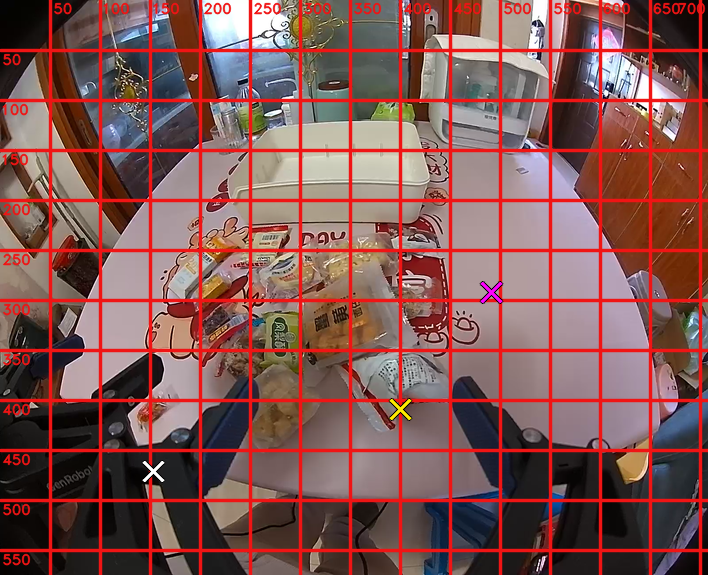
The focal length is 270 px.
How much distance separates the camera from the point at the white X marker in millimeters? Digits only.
56

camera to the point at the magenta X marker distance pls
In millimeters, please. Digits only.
341

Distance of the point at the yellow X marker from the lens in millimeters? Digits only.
271

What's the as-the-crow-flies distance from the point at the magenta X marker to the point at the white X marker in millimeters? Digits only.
388

